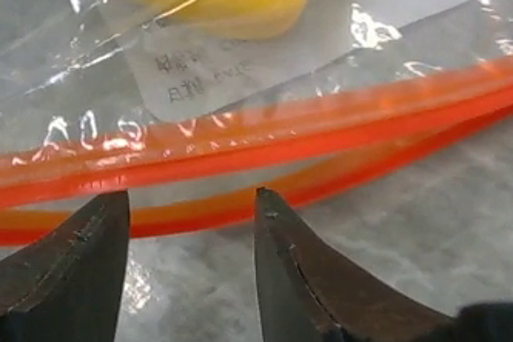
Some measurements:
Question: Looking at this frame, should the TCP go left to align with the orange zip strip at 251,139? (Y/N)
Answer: N

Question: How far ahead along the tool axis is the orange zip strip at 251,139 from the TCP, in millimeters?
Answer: 11

